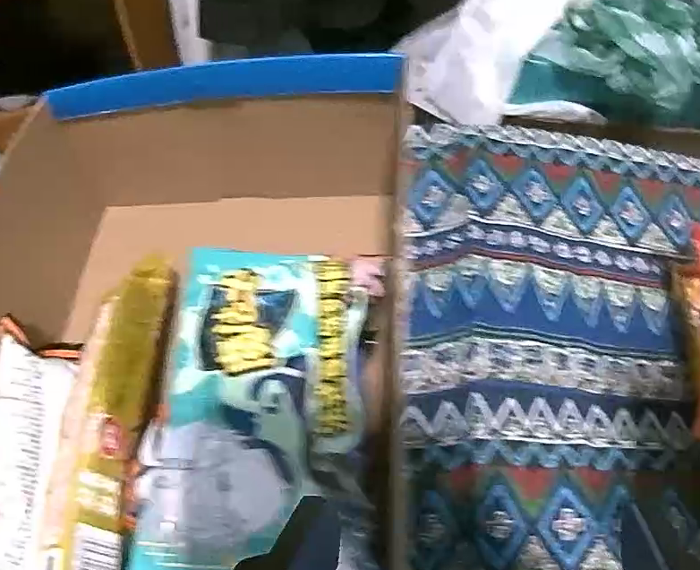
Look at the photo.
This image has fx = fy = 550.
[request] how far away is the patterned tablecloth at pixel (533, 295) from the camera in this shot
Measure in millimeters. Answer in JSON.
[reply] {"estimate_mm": 296}
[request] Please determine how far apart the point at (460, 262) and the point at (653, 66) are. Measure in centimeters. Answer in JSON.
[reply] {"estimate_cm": 25.4}
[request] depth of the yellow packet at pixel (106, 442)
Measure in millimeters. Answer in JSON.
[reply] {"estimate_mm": 229}
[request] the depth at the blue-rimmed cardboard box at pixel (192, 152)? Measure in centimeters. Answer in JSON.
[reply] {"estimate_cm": 33.1}
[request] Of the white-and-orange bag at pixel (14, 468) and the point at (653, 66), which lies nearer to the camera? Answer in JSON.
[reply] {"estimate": "white-and-orange bag at pixel (14, 468)"}
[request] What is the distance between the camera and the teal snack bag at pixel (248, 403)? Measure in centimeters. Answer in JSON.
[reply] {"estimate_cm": 20.4}
